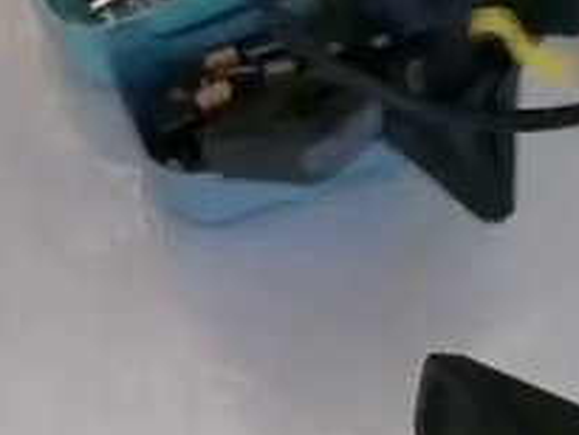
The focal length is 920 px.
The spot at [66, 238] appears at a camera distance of 473 millimetres.
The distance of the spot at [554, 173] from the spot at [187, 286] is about 187 millimetres.
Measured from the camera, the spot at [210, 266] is 464 millimetres away.
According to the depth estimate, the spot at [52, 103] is 522 millimetres from the camera.
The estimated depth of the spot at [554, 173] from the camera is 493 millimetres.
